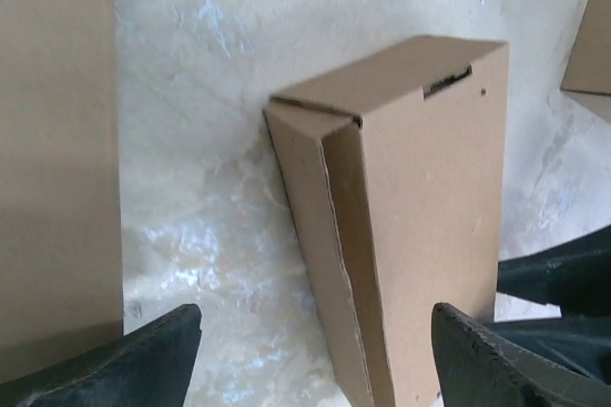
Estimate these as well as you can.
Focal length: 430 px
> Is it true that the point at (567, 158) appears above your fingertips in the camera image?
Yes.
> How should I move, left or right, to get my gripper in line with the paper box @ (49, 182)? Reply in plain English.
In this image, the paper box @ (49, 182) sits on the gripper's left.
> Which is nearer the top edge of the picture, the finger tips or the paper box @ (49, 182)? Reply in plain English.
The paper box @ (49, 182) is closer to the top edge than the finger tips.
